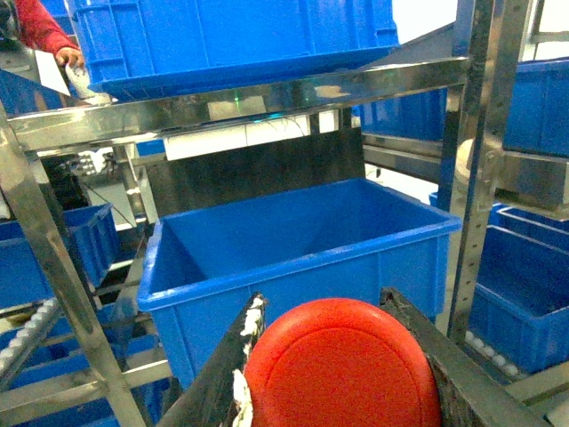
Is it point (388, 342) or point (391, 140) that's closer to the camera? Answer: Point (388, 342).
distance camera point (204, 48) Answer: 42.1 centimetres.
At what distance from the camera does point (44, 194) appear? Answer: 44.1 centimetres.
What's the z-distance of point (417, 408) from the camera? Answer: 7.0 centimetres.
Distance of point (205, 388) from camera < 2.7 centimetres? Answer: Nope.
Estimate the distance from the camera to point (524, 19). Answer: 55.1 centimetres.
